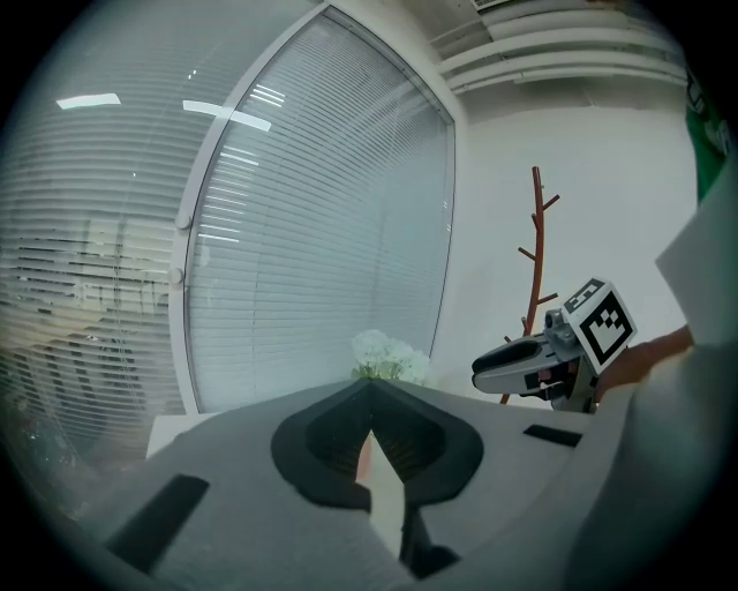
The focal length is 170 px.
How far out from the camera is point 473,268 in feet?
2.915

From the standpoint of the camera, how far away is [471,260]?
2.947 feet

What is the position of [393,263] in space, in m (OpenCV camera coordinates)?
(0.100, -0.117, 0.677)

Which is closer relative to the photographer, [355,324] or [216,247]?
[216,247]

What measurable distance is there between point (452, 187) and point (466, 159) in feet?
0.800

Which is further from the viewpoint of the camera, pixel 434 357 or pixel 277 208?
pixel 434 357

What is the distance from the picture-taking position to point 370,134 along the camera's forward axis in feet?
1.662

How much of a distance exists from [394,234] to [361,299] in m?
0.290

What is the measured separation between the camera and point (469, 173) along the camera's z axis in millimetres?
891

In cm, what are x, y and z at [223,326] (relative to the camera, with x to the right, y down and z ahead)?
(-33.9, 7.7, 33.3)

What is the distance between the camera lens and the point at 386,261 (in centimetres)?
65.1

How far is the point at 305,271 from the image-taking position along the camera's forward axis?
453mm

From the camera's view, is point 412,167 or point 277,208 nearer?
point 277,208

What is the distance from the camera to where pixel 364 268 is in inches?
23.11

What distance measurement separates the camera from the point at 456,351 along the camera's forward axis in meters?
0.920

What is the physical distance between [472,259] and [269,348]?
1.035 m

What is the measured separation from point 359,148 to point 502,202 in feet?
2.792

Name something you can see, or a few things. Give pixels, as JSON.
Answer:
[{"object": "white flowers", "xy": [388, 357]}]
